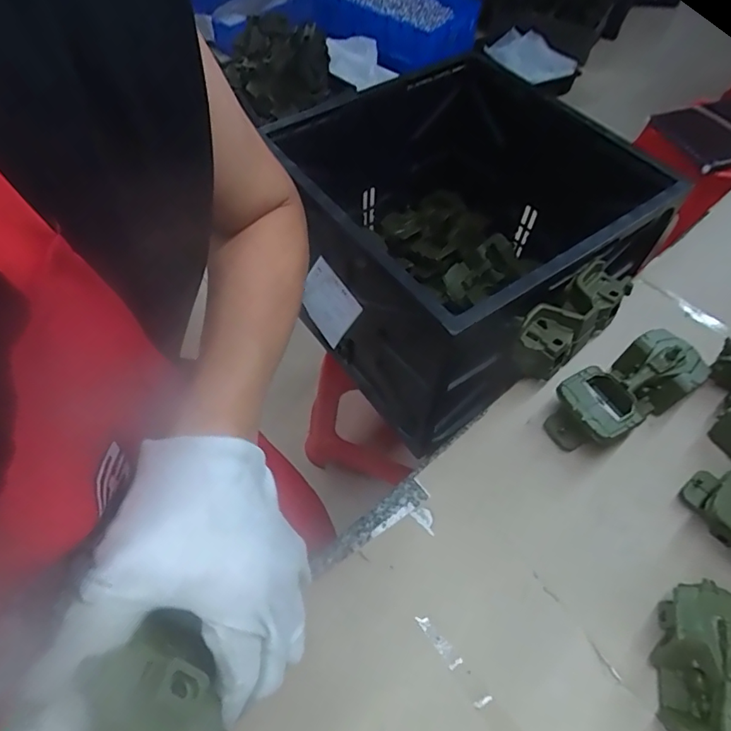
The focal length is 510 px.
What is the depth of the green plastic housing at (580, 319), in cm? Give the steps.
Edges: (522, 375), (629, 276)
Actual span ≈ 17.4 cm
Span in the image = √((629 − 522)² + (375 − 276)²) = 146 px
Depth = focal length × actual span / span in the image = 510 × 17.4 / 146 = 60.8 cm
